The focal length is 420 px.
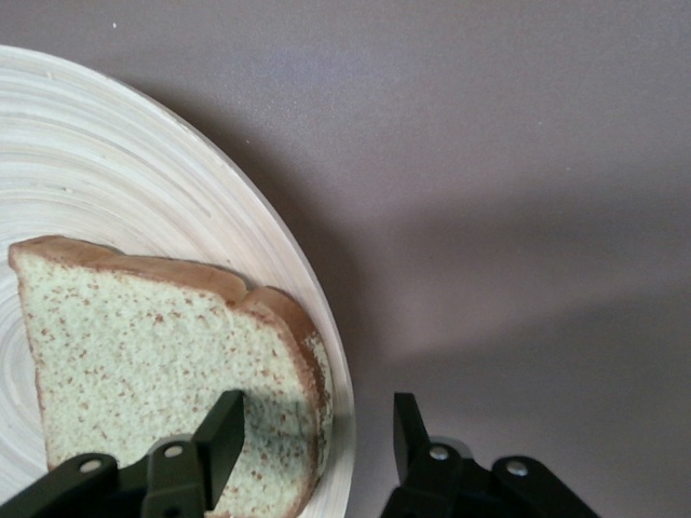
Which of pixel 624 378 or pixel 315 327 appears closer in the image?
pixel 315 327

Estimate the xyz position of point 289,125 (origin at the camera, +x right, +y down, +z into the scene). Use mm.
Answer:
(-25, -58, 178)

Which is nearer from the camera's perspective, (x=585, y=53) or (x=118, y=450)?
(x=585, y=53)

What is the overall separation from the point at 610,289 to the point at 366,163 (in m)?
0.11

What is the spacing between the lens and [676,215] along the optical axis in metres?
0.16

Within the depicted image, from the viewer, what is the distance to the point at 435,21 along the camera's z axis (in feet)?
0.53

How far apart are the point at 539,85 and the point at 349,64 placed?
7.5cm

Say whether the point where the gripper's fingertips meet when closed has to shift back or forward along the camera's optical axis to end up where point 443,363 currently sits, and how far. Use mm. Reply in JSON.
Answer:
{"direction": "forward", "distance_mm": 24}

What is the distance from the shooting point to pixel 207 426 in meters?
0.13

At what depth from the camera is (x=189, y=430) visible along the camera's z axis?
166mm

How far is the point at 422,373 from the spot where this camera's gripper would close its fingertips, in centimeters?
5.3

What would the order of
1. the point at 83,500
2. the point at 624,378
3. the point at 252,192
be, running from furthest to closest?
the point at 624,378, the point at 252,192, the point at 83,500

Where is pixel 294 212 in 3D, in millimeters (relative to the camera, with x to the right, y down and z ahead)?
(-24, -21, 185)

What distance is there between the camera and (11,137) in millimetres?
168

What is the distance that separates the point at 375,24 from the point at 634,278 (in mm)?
147

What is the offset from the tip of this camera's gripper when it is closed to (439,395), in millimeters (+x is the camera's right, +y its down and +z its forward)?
(53, 2, 27)

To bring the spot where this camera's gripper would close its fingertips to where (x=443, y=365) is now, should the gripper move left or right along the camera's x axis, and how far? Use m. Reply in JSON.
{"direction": "right", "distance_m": 0.054}

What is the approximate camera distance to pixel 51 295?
16.8 centimetres

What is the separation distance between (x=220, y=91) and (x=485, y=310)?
0.15 metres

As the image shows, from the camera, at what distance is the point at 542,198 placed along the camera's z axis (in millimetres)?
168

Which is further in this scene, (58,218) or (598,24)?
(58,218)

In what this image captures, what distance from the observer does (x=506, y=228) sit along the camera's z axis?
0.17 metres

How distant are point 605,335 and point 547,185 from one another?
0.07m

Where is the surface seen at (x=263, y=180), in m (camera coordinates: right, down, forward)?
(-0.037, -0.035, 0.184)

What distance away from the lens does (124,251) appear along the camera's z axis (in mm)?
179

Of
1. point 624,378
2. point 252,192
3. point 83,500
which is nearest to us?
point 83,500

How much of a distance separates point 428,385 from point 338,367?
2.18 inches
